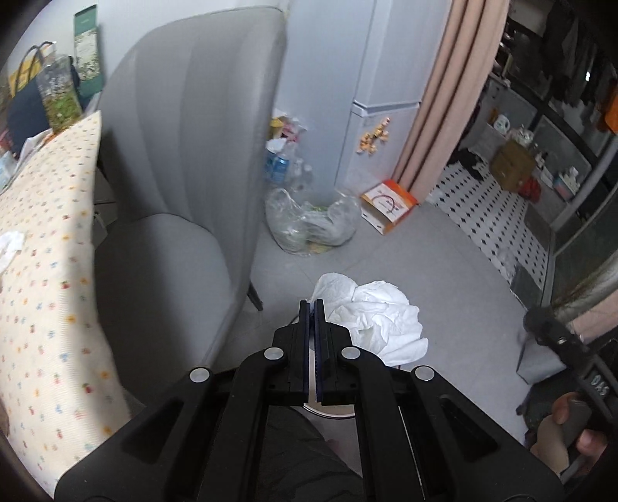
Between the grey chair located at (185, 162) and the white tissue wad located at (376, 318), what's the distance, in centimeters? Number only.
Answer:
44.9
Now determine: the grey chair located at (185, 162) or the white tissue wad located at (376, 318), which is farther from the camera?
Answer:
grey chair
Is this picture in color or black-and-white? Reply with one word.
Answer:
Color
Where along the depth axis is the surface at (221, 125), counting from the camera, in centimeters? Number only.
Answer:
29.0
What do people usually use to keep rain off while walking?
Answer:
An umbrella
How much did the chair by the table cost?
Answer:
The photo can't tell me what the chair cost.
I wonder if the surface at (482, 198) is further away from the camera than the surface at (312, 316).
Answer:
Yes
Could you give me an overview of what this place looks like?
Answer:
It's a lived-in indoor space with a padded grey chair beside a table covered in a dotted cream cloth. Beyond it, bags and a box sit on the grey floor near a pale cabinet or fridge, and a pinkish curtain hangs beside an area with black-and-white patterned flooring. Black gripper jaws reach in from the bottom, toward a bin-like container with a crumpled white liner or cloth on it.
